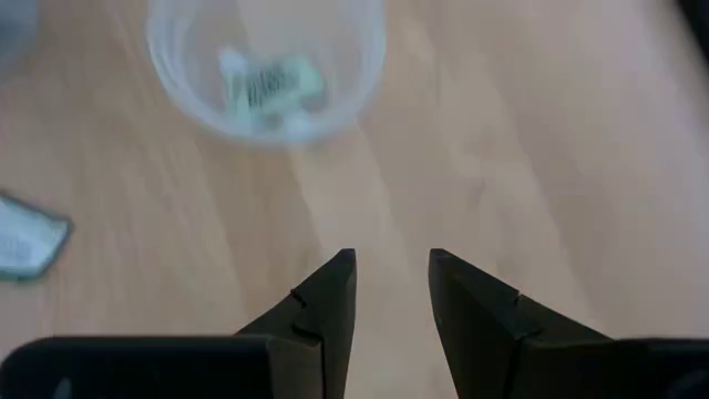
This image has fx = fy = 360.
I want the depth gap: how far behind the spot at pixel (335, 353) is the spot at pixel (399, 326), in cm? Round it.
Answer:
Roughly 13 centimetres
is the packet at pixel (271, 83) closer than 8 centimetres to the camera
Answer yes or no.
Answer:
No
Can you tell how far the spot at pixel (13, 93) is from the camera, in cm? Round it.
Answer:
Roughly 19 centimetres
depth of the spot at pixel (147, 143)
(Unit: cm) Round it.
Answer:
Roughly 20 centimetres
